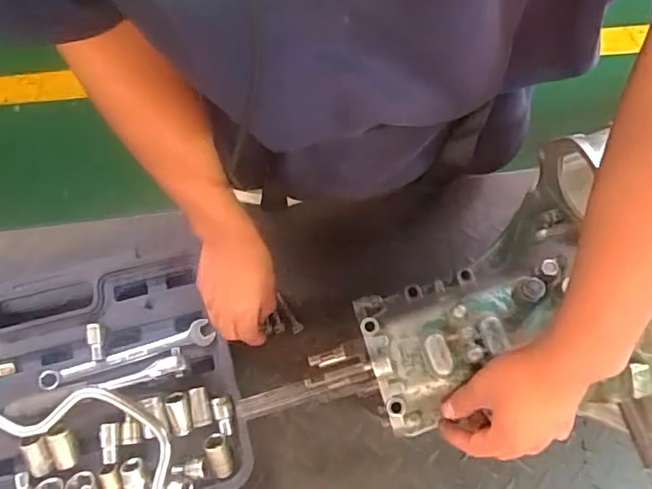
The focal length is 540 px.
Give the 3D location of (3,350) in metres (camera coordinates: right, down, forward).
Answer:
(-0.367, 0.121, 0.608)

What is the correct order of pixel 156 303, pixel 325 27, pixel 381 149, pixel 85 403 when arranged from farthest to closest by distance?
pixel 156 303
pixel 85 403
pixel 381 149
pixel 325 27

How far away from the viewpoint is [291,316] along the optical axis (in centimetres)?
64.8

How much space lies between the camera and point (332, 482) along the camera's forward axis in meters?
0.618

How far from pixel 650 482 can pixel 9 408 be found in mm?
706

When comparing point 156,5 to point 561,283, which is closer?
point 156,5

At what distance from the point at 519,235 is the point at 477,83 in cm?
24.9

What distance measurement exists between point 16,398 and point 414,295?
43.9 cm

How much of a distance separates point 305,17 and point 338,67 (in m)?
0.038

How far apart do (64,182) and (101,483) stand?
43.22 inches

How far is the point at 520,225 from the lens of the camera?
21.67 inches

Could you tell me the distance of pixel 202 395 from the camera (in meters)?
0.589

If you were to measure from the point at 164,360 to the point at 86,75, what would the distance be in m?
0.315

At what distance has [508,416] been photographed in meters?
0.425

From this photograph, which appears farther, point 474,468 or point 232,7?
point 474,468

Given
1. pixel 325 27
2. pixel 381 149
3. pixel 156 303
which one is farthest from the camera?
pixel 156 303

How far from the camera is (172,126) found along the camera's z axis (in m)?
0.440

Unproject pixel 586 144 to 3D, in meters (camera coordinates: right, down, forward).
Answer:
(0.212, -0.081, 0.449)

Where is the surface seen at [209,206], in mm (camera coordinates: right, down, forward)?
(-108, -35, 502)

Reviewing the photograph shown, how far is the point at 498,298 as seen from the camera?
1.570 feet

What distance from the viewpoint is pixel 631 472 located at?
62.3 centimetres

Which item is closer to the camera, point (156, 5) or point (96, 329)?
point (156, 5)

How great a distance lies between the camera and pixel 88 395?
573 mm
